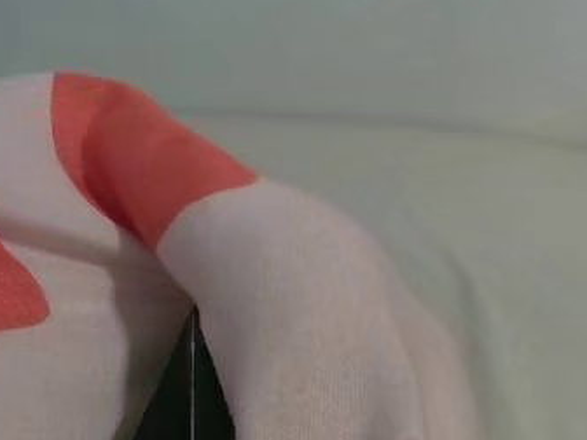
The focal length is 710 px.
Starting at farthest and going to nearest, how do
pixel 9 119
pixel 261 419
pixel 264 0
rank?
1. pixel 264 0
2. pixel 9 119
3. pixel 261 419

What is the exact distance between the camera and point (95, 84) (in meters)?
0.143

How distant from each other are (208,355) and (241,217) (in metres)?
0.021

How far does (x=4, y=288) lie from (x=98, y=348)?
0.018m

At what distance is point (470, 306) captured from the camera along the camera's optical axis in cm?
68.4

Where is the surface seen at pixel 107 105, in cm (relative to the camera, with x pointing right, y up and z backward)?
(-3.6, 2.2, -13.4)

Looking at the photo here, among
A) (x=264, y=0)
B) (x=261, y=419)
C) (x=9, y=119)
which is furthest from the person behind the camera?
(x=264, y=0)

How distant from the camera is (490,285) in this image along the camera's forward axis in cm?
73.6

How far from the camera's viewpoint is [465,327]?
0.641 meters

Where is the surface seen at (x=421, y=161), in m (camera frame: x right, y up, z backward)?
(0.165, 0.076, -0.968)

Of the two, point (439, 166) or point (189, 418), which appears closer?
point (189, 418)

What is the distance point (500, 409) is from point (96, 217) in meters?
0.510

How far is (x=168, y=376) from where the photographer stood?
80 mm

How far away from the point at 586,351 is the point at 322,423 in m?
0.657

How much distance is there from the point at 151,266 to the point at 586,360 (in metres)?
0.621

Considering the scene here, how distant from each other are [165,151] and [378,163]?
83.9 cm

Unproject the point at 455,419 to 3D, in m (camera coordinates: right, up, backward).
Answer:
(0.017, -0.021, -0.079)

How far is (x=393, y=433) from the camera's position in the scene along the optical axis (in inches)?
2.77

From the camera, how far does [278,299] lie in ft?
0.267

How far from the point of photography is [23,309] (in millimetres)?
97

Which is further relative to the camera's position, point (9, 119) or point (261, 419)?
point (9, 119)

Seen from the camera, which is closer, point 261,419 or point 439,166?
point 261,419

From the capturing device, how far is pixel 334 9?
3.202 ft
